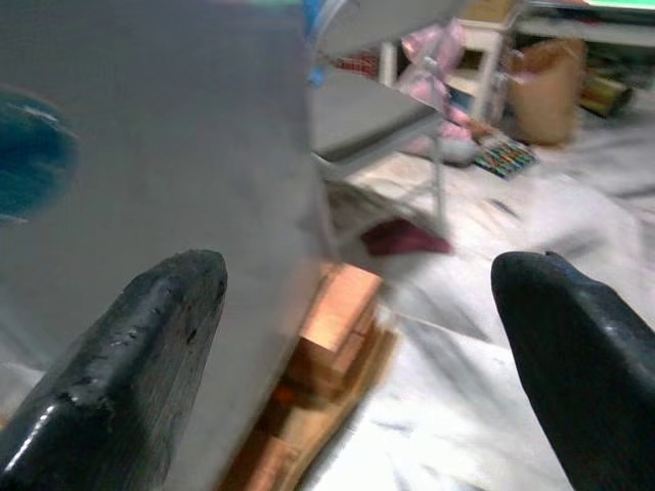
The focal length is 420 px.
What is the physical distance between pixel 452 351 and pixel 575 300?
0.899 metres

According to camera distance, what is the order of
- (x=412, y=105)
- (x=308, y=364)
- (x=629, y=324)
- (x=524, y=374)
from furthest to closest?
(x=412, y=105)
(x=308, y=364)
(x=524, y=374)
(x=629, y=324)

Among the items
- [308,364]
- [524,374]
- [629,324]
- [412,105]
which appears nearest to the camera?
[629,324]

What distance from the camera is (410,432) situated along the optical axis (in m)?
0.787

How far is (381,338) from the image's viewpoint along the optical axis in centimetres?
88.7

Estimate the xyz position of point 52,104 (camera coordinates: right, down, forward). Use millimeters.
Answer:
(-162, -80, 243)

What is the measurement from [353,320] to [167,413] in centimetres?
70.2

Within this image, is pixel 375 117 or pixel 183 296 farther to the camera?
pixel 375 117

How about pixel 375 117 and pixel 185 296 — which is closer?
pixel 185 296

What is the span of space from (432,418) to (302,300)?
0.359 metres

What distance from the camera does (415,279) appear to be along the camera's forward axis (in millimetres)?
1065

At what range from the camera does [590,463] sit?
69 millimetres

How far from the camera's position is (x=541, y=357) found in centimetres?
8.1

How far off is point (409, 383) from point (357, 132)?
53.2cm

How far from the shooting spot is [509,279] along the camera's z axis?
0.306ft

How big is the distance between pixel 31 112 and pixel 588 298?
27.9 centimetres

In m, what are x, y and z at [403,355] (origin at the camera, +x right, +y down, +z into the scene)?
(0.167, 0.252, 0.904)

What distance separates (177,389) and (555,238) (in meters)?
1.289

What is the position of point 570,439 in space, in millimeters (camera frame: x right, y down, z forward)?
(44, 36, 74)

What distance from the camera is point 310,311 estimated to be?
2.501ft

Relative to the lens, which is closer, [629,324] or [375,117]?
[629,324]

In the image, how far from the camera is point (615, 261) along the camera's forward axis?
3.604ft

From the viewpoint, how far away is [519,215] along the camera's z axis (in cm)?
125.2
